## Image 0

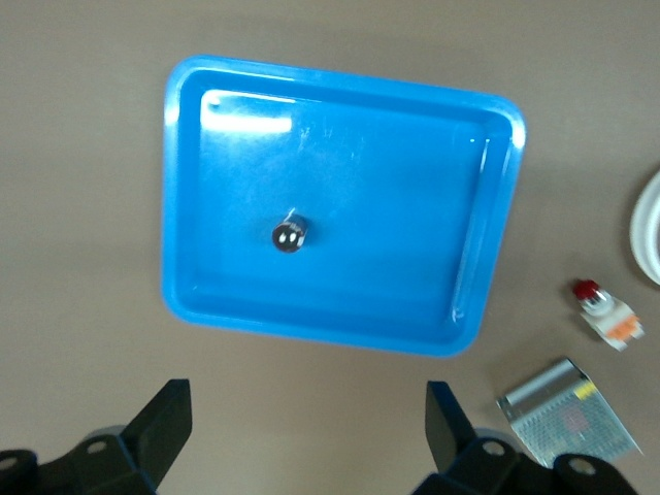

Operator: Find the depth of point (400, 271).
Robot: 0.431 metres
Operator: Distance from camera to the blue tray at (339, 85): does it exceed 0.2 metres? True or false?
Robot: true
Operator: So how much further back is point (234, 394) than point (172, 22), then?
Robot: 0.105 metres
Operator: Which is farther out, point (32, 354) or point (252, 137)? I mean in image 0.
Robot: point (32, 354)
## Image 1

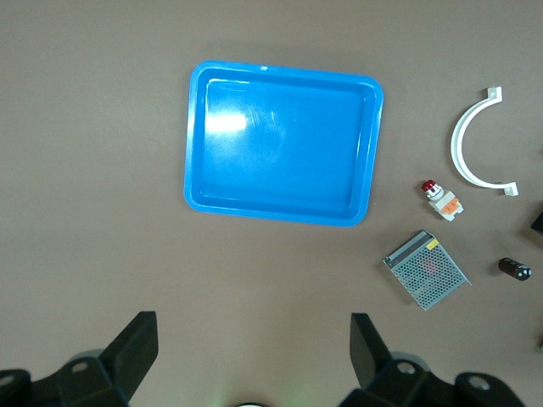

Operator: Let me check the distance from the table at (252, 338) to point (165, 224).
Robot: 0.292 metres
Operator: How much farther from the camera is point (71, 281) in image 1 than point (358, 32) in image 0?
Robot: 0.286 metres
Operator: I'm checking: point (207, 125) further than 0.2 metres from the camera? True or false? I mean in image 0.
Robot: true
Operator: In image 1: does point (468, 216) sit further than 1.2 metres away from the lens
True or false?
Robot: false
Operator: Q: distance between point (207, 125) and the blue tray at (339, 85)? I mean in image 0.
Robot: 0.137 metres
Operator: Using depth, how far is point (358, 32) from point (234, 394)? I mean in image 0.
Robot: 0.414 metres
